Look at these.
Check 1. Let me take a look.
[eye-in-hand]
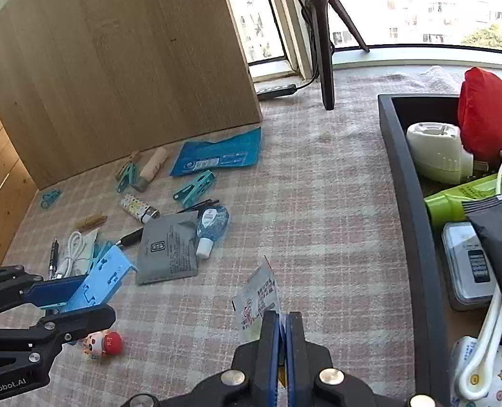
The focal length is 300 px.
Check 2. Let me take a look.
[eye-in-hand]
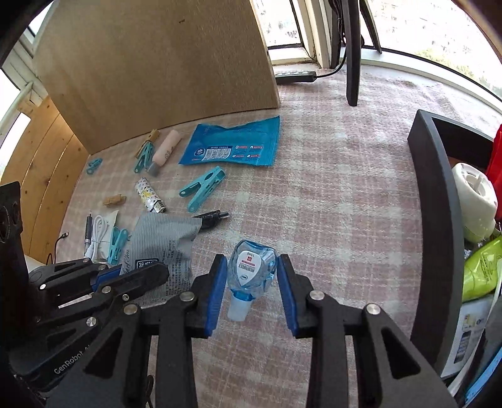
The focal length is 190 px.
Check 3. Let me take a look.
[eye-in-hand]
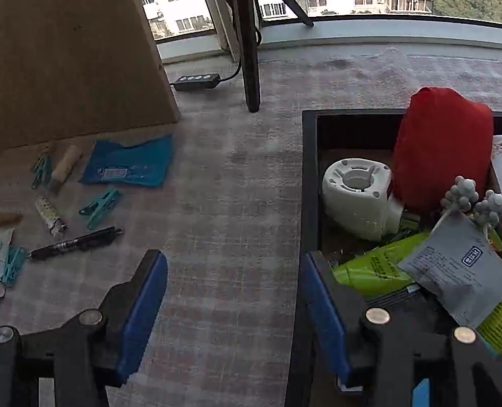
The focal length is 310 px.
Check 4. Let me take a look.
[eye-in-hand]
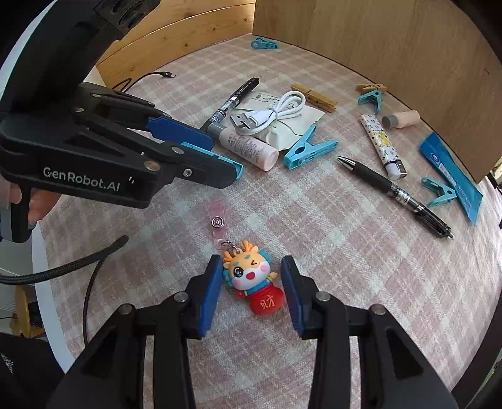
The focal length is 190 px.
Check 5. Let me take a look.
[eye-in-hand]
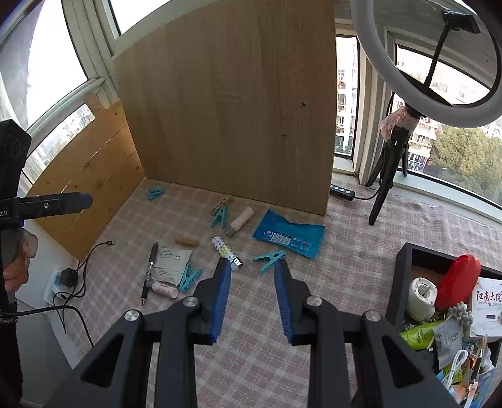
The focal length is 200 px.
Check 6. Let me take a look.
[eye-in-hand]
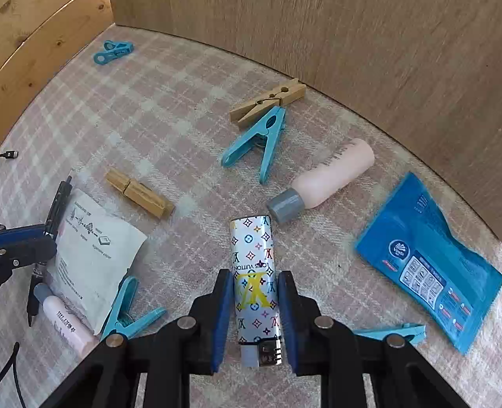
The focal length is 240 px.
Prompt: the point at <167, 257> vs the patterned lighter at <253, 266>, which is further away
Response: the point at <167, 257>

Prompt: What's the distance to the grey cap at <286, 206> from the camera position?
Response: 12.5 centimetres

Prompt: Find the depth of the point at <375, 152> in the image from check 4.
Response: 15.7 centimetres

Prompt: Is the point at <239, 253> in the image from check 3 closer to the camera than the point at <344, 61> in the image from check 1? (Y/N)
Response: Y

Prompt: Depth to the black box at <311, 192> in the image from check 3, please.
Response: 23.5 centimetres

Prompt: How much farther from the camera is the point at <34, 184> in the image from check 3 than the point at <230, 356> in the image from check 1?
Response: 16.5 centimetres

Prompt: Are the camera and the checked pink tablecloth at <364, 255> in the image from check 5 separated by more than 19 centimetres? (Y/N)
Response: Y

